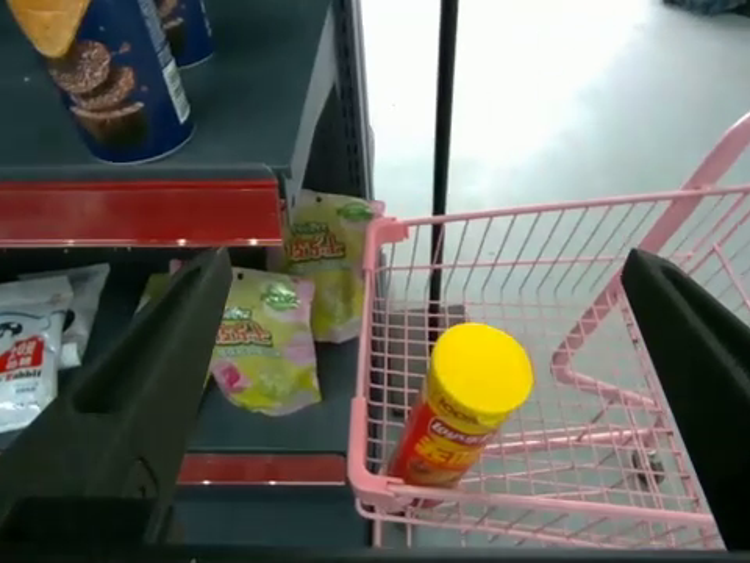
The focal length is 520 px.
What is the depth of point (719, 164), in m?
0.573
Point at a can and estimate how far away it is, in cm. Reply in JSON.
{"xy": [97, 38], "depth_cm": 26.5}
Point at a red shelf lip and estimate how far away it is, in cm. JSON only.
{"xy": [128, 211], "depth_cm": 32.2}
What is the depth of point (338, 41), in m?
0.527
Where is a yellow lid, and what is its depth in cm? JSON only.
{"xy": [483, 369], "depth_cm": 34.5}
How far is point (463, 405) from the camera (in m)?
0.331
